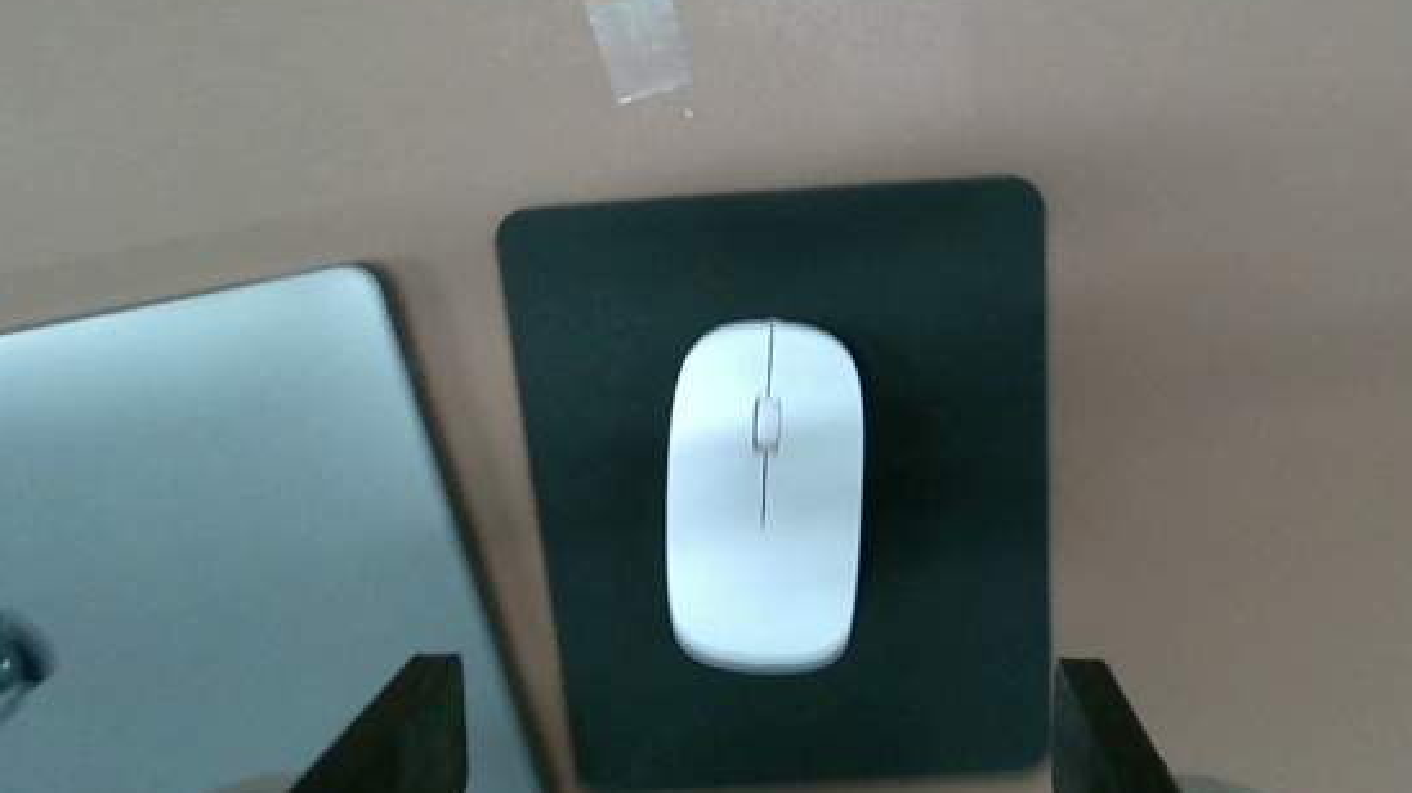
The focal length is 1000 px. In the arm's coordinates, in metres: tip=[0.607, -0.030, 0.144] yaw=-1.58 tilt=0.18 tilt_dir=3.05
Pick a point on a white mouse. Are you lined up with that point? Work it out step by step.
White mouse: pixel (769, 395)
Where the gripper would land: (794, 399)
Error right in the picture ~ -0.008 m
Error up in the picture ~ 0.001 m
Picture right, in the arm's axes = (cos(yaw), sin(yaw)) = (cos(-1.58), sin(-1.58)) = (-0.009, -1.000)
Picture up, in the arm's axes = (-sin(yaw), cos(yaw)) = (1.000, -0.009)
Move = error right * picture right + error up * picture up = -0.008 * (-0.009, -1.000) + 0.001 * (1.000, -0.009) = (0.001, 0.008) m
New position = tip + move = (0.607, -0.030) + (0.001, 0.008) = (0.608, -0.022) m
Length of the move = sqrt(0.001**2 + 0.008**2) = 0.008 m
Lined up (within 0.02 m)? 0.008 < 0.02, so yes
